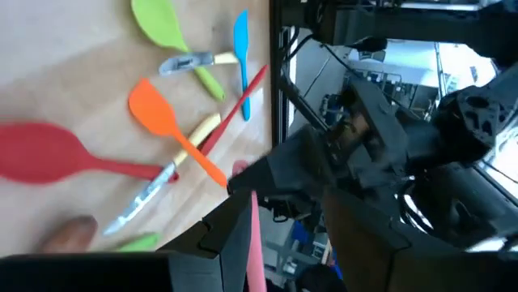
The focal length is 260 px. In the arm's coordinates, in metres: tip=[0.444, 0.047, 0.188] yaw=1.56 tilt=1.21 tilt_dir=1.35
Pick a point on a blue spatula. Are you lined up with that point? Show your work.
Blue spatula: at (241, 23)
Going straight down, the gripper lands at: (15, 127)
Offset right in the picture ~ 0.277 m
Offset up in the picture ~ 0.035 m
Picture right, in the arm's axes = (cos(yaw), sin(yaw)) = (cos(1.56), sin(1.56)) = (0.011, 1.000)
Picture up, in the arm's axes = (-sin(yaw), cos(yaw)) = (-1.000, 0.011)
Move = offset right * picture right + offset up * picture up = 0.277 * (0.011, 1.000) + 0.035 * (-1.000, 0.011) = (-0.032, 0.277) m
New position = tip + move = (0.444, 0.047) + (-0.032, 0.277) = (0.412, 0.324) m
Length of the move = sqrt((-0.032)**2 + 0.277**2) = 0.279 m
Lined up (within 0.02 m)? 0.279 >= 0.02, so no
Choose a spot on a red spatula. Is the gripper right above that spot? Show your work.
Red spatula: at (44, 153)
Going straight down, the gripper lands at: (15, 127)
Offset right in the picture ~ 0.007 m
Offset up in the picture ~ -0.023 m
Picture right, in the arm's axes = (cos(yaw), sin(yaw)) = (cos(1.56), sin(1.56)) = (0.011, 1.000)
Picture up, in the arm's axes = (-sin(yaw), cos(yaw)) = (-1.000, 0.011)
Move = offset right * picture right + offset up * picture up = 0.007 * (0.011, 1.000) + (-0.023) * (-1.000, 0.011) = (0.023, 0.007) m
New position = tip + move = (0.444, 0.047) + (0.023, 0.007) = (0.467, 0.054) m
Length of the move = sqrt(0.023**2 + 0.007**2) = 0.024 m
Lined up (within 0.02 m)? 0.024 >= 0.02, so no
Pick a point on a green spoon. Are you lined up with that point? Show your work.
Green spoon: at (154, 11)
Going straight down, the gripper lands at: (15, 127)
Offset right in the picture ~ 0.134 m
Offset up in the picture ~ 0.057 m
Picture right, in the arm's axes = (cos(yaw), sin(yaw)) = (cos(1.56), sin(1.56)) = (0.011, 1.000)
Picture up, in the arm's axes = (-sin(yaw), cos(yaw)) = (-1.000, 0.011)
Move = offset right * picture right + offset up * picture up = 0.134 * (0.011, 1.000) + 0.057 * (-1.000, 0.011) = (-0.056, 0.135) m
New position = tip + move = (0.444, 0.047) + (-0.056, 0.135) = (0.388, 0.182) m
Length of the move = sqrt((-0.056)**2 + 0.135**2) = 0.146 m
Lined up (within 0.02 m)? 0.146 >= 0.02, so no
